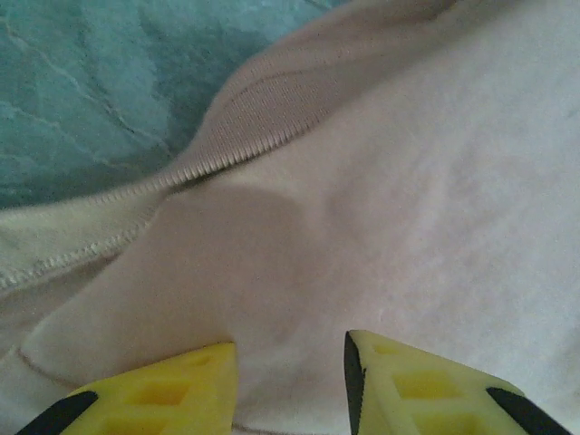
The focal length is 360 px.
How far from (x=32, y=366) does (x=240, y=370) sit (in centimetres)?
5.0

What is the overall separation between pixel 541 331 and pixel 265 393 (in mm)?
108

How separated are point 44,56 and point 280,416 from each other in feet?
0.35

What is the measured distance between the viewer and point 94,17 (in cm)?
7.5

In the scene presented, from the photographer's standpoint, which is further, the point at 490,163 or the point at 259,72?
the point at 490,163

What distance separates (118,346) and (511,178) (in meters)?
0.12

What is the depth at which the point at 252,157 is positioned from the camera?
0.08 meters

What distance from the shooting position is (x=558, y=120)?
104mm

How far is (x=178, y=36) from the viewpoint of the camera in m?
0.08

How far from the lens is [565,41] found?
3.76 inches

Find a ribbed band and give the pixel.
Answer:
(245,118)

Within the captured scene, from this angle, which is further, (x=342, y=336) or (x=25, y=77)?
(x=342, y=336)

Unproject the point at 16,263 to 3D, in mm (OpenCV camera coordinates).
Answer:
(-62, 10, 81)

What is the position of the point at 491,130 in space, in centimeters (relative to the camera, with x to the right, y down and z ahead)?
(5.9, -2.5, 10.1)

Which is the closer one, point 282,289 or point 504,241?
point 282,289

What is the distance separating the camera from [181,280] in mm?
81

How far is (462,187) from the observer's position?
10.4cm

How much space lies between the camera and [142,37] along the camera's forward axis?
0.257 feet
